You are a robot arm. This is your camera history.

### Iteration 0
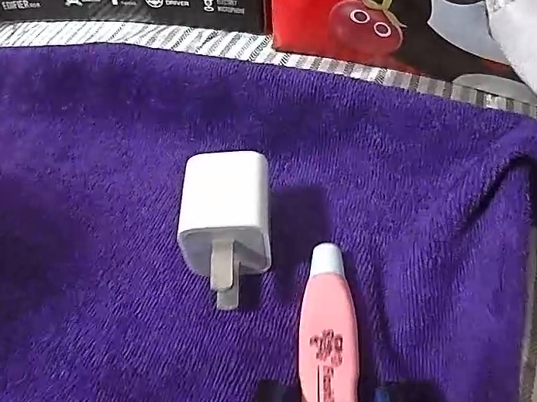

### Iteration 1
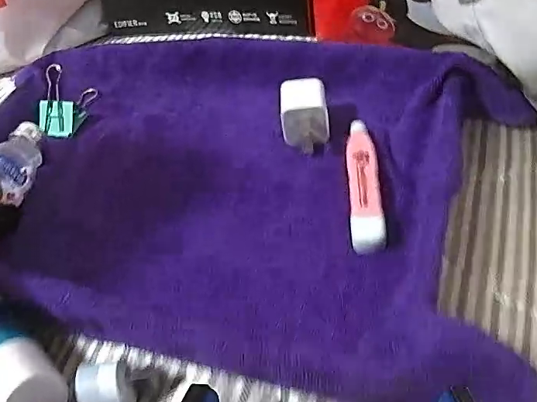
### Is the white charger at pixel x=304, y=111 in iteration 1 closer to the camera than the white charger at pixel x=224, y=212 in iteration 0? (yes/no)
No

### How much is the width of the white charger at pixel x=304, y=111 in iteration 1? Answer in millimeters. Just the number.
27

